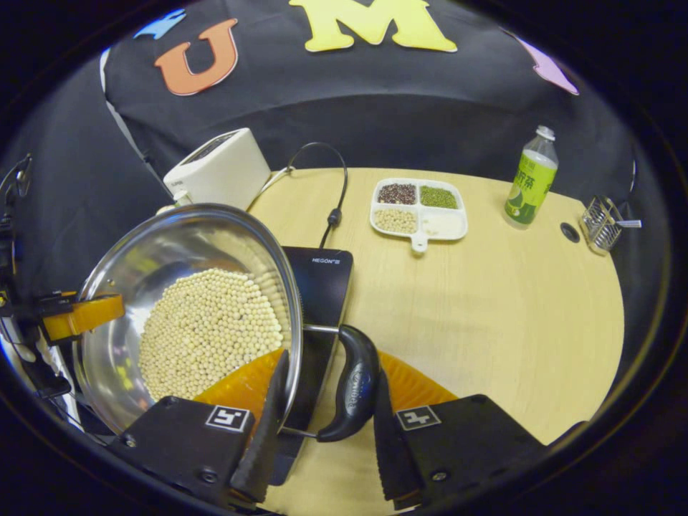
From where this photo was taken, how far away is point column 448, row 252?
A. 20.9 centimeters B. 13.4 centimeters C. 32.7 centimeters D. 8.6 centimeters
C. 32.7 centimeters
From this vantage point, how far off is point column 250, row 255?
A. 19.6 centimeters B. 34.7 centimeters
A. 19.6 centimeters
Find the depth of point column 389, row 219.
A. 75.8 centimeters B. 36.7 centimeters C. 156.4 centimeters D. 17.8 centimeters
B. 36.7 centimeters
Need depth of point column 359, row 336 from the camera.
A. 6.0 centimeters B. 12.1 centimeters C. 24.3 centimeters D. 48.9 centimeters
B. 12.1 centimeters
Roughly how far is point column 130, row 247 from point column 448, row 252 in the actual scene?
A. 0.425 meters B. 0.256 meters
A. 0.425 meters
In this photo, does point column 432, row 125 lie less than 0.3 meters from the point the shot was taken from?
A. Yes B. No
B. No
